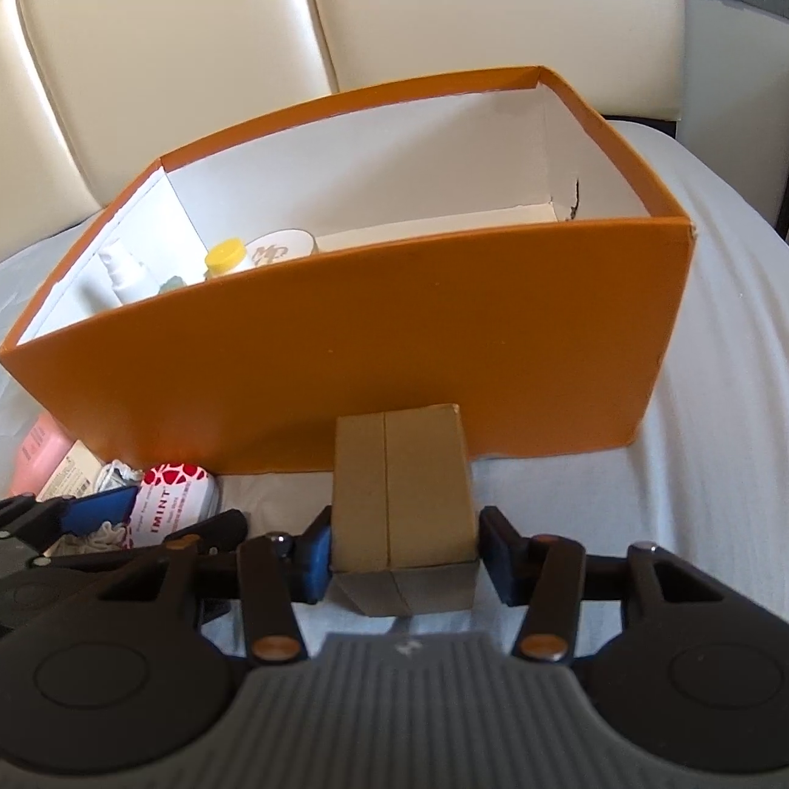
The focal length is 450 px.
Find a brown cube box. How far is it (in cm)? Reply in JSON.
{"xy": [403, 555], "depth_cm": 10.4}
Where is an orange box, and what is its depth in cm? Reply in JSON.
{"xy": [501, 264], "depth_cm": 10.6}
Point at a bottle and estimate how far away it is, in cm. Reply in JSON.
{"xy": [227, 258], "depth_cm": 18.5}
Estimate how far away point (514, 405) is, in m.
0.151
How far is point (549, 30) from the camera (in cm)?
35.6
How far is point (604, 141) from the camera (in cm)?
14.5
